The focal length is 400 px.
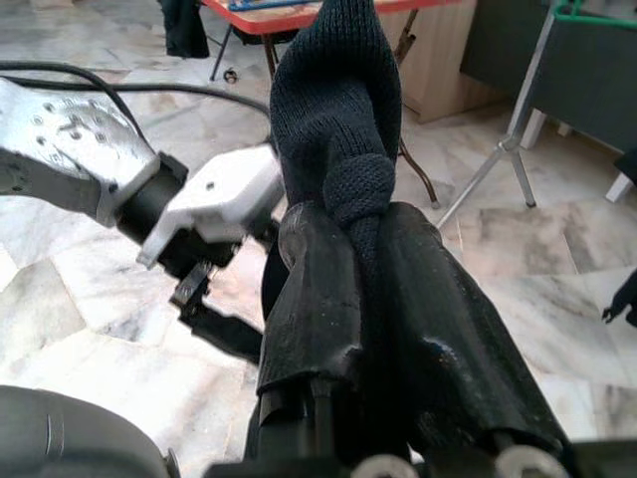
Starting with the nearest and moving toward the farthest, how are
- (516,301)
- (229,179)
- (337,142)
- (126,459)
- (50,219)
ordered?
1. (337,142)
2. (229,179)
3. (126,459)
4. (516,301)
5. (50,219)

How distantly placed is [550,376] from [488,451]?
3.401 ft

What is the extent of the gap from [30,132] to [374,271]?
0.745 ft

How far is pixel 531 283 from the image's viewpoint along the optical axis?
1106 millimetres

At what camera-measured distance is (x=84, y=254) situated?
3.964 feet

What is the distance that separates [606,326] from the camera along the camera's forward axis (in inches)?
39.91

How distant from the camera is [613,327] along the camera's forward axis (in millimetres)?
1011

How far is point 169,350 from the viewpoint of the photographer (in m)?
0.986

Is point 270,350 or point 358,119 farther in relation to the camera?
point 358,119

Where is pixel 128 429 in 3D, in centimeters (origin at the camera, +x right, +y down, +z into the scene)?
(-20.7, 20.8, 42.9)

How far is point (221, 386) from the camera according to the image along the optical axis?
0.925 meters

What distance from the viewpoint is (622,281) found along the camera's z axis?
3.660ft

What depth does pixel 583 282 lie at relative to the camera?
3.645 ft

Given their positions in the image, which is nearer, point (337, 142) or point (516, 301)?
point (337, 142)

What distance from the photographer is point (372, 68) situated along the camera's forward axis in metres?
0.093

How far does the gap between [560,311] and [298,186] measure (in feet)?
3.795

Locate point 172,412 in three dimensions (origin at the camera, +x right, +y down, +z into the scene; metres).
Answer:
(-0.327, 0.390, 0.881)

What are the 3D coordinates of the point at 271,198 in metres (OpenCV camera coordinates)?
(-0.024, -0.018, 0.192)

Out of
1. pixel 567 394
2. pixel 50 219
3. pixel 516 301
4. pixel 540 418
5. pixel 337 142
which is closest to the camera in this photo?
pixel 540 418

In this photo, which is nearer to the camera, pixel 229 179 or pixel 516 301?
pixel 229 179

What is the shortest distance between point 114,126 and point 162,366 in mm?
847

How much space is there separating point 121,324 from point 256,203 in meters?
1.008

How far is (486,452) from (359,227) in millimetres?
43
